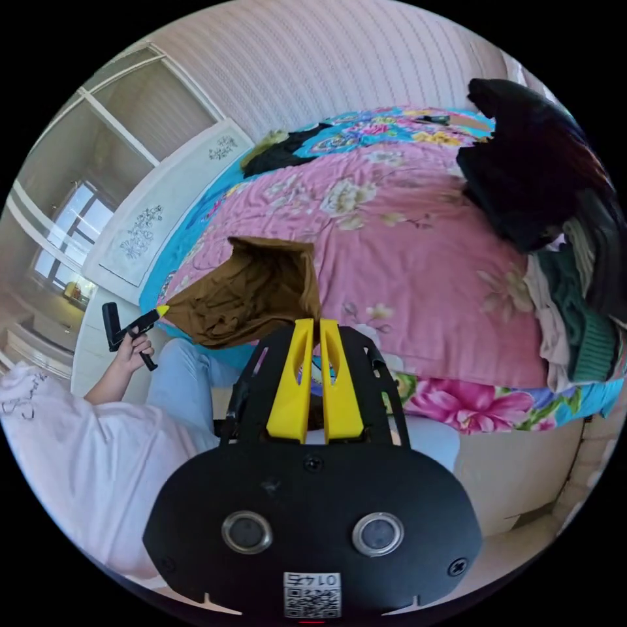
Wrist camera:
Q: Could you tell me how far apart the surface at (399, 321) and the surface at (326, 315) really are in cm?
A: 12cm
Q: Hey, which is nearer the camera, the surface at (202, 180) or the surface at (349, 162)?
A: The surface at (349, 162)
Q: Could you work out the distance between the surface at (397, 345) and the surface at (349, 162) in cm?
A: 62cm
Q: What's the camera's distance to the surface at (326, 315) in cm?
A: 31cm
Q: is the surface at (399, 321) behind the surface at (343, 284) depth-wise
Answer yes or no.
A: No
